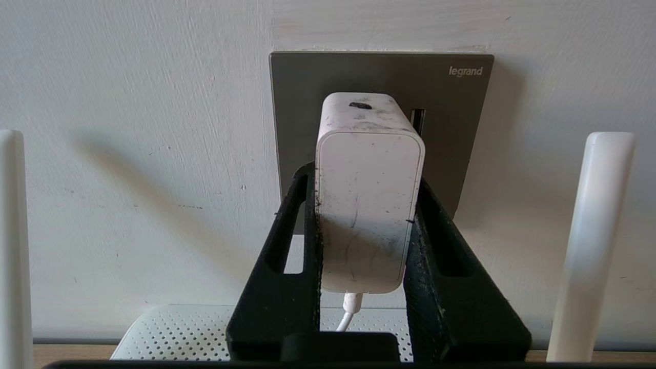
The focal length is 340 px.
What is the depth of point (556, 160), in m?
0.163
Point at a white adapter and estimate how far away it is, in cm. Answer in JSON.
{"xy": [370, 144], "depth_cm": 9.0}
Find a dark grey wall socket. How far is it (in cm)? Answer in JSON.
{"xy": [436, 82], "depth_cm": 13.3}
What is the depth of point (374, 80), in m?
0.132
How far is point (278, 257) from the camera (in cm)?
8.4
